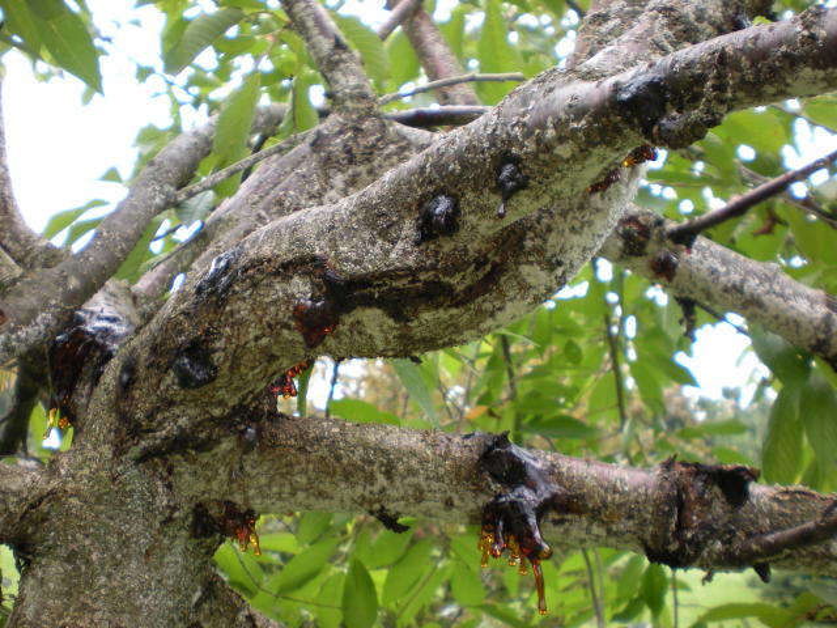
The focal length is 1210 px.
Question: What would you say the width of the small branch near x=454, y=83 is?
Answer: 0.008 m

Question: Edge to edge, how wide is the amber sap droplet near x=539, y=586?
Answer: 0.005 m

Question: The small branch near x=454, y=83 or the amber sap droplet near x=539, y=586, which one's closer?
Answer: the amber sap droplet

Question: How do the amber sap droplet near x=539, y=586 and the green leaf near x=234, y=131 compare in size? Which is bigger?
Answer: the green leaf

